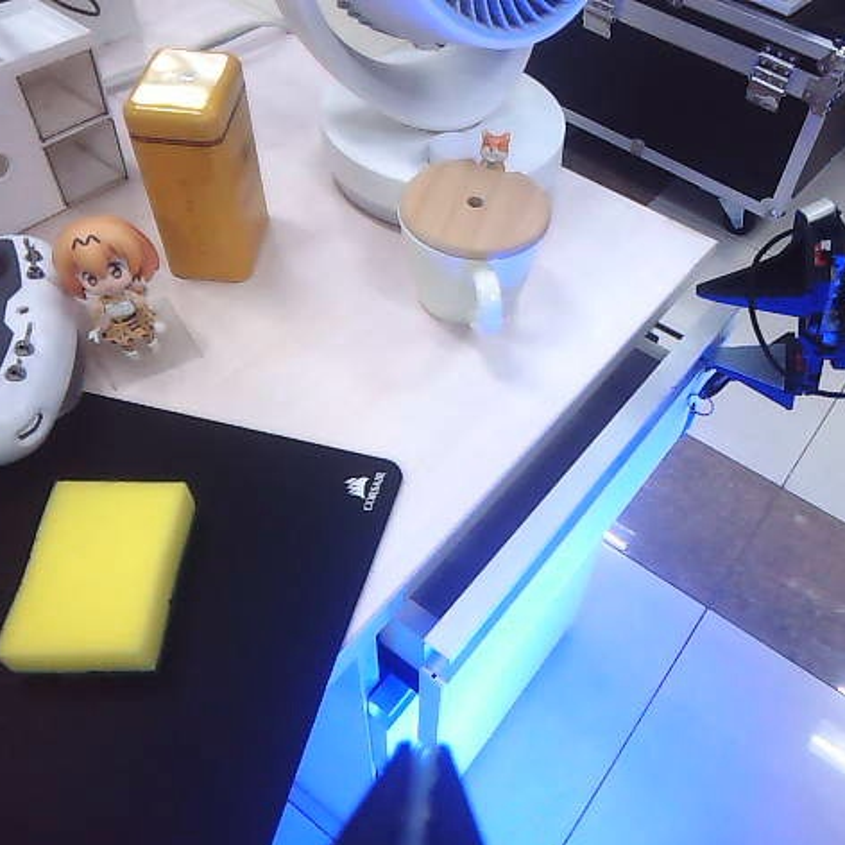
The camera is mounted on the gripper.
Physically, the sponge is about 0.101 m in length.
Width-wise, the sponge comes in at 0.072 m.
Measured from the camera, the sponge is 0.411 m away.
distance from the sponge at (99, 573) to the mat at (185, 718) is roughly 0.084 m
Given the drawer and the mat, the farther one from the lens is the drawer.
